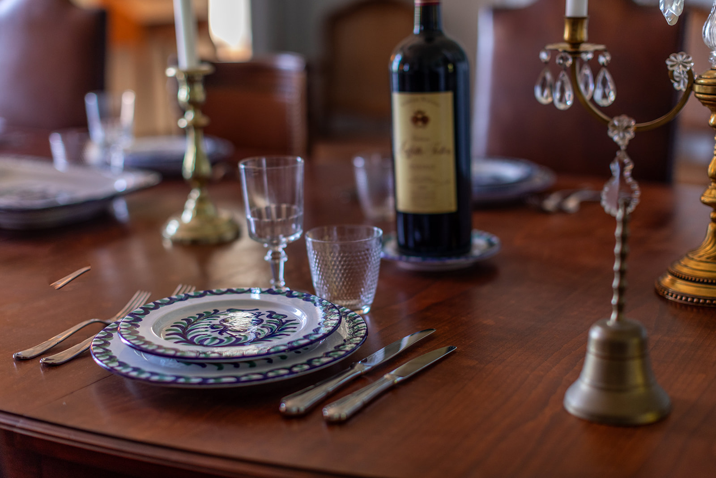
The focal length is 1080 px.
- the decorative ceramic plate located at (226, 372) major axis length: 25.2 cm
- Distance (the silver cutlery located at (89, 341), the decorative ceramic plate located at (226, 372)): 20.1 cm
